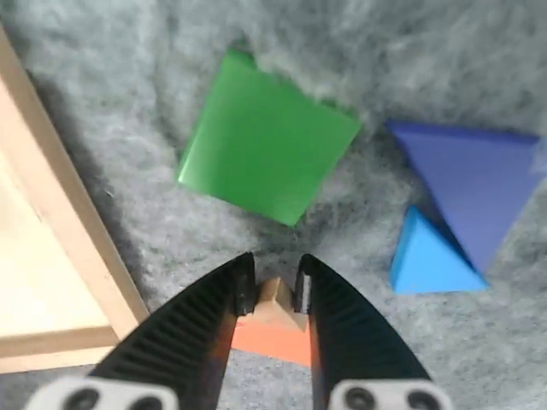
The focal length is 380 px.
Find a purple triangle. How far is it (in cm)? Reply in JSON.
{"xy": [475, 171], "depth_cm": 10.2}
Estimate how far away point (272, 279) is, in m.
0.14
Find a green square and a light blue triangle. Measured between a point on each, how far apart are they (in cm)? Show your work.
Green square: at (262, 149), depth ≈ 9.5 cm
Light blue triangle: at (426, 265), depth ≈ 12.5 cm
Gap in the image plane ≈ 6.1 cm
Depth gap = 12.5 - 9.5 = 3.0 cm
Straight-line distance = √(gap in the image plane² + depth gap²) = √(6.1² + 3.0²) = 6.8 cm
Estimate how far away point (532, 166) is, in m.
0.10
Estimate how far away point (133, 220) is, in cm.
11.9
